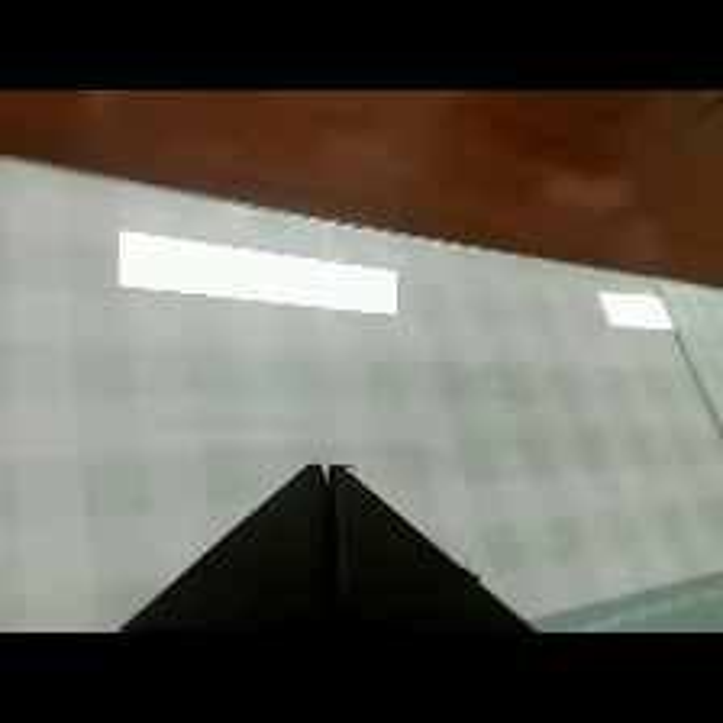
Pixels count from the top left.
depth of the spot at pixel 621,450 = 29.6 in
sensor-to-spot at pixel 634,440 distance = 30.3 in
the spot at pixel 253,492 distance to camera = 20.5 in
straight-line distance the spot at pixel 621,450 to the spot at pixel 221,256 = 16.9 in
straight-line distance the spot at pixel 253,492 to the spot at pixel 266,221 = 9.3 in
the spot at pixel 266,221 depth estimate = 25.1 in
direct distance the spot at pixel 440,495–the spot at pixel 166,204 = 12.1 in
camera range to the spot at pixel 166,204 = 23.1 in
